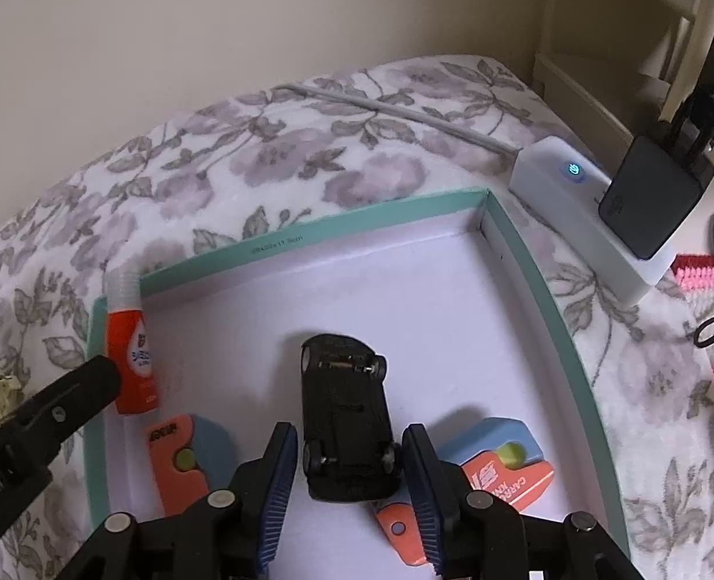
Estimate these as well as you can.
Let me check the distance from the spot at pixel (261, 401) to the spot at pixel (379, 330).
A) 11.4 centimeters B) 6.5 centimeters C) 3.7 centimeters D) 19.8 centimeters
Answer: B
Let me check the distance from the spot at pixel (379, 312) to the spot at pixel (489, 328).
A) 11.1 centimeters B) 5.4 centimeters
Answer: B
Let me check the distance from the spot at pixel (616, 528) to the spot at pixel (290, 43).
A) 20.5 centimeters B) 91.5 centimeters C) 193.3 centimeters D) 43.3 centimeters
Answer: D
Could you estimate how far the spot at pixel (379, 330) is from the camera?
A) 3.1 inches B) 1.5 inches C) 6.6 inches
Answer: C
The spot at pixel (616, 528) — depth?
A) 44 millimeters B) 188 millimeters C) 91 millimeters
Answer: C
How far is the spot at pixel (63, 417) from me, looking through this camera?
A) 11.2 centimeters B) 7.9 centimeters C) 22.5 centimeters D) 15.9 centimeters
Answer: B
